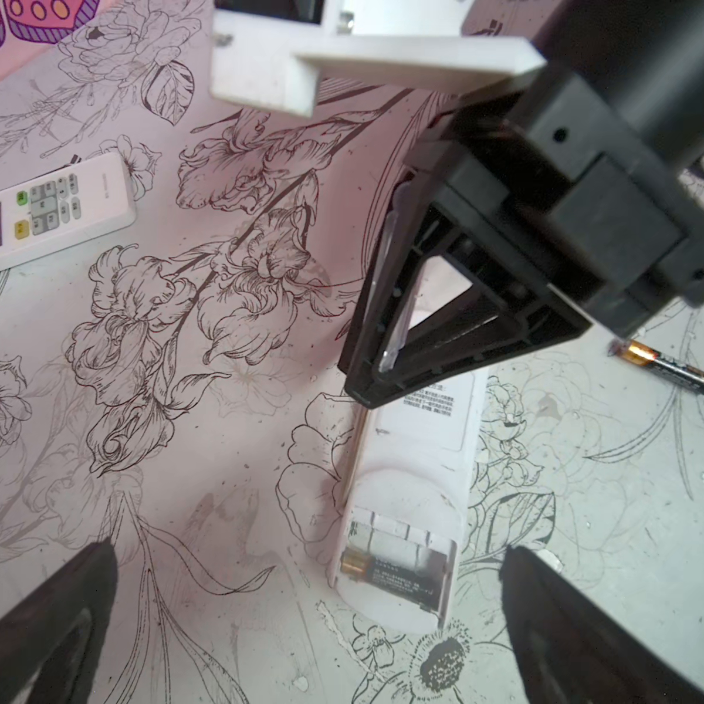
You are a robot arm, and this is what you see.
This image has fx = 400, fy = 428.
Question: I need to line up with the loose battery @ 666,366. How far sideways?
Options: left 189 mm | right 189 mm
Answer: right 189 mm

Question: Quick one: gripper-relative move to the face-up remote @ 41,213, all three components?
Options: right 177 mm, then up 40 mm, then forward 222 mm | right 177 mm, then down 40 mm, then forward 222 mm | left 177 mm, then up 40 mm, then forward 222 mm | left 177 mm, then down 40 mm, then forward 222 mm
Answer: left 177 mm, then up 40 mm, then forward 222 mm

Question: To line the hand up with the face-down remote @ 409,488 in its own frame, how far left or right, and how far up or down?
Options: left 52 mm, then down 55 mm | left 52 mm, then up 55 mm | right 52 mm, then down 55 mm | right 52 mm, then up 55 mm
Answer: right 52 mm, then down 55 mm

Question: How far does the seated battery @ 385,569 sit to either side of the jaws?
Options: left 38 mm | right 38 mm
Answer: right 38 mm

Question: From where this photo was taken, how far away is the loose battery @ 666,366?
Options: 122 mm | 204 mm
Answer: 204 mm

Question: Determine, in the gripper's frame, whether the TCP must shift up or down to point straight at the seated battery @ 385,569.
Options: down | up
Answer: down

